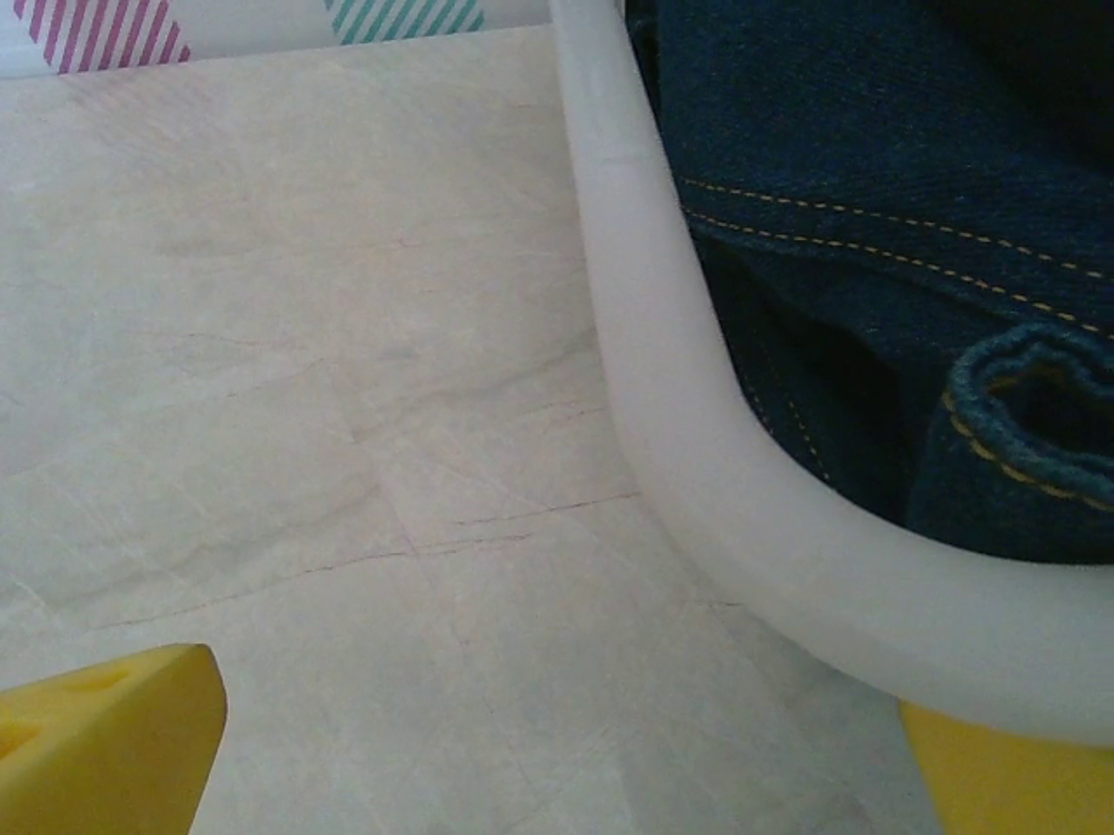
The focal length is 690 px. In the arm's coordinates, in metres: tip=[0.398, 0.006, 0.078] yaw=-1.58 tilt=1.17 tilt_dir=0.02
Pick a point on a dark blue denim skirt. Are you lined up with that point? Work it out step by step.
Dark blue denim skirt: pixel (871, 157)
Where the gripper would land if lowered straight down: (582, 790)
Gap right in the image: about 0.051 m
Gap up in the image: about 0.062 m
Image right, in the arm's axes = (cos(yaw), sin(yaw)) = (cos(-1.58), sin(-1.58)) = (-0.009, -1.000)
Image up, in the arm's axes = (-sin(yaw), cos(yaw)) = (1.000, -0.009)
Move = gap right * image right + gap up * image up = 0.051 * (-0.009, -1.000) + 0.062 * (1.000, -0.009) = (0.062, -0.052) m
New position = tip + move = (0.398, 0.006) + (0.062, -0.052) = (0.460, -0.046) m
Length of the move = sqrt(0.062^2 + (-0.052)^2) = 0.081 m
Lined up (within 0.02 m)? 0.081 >= 0.02, so no
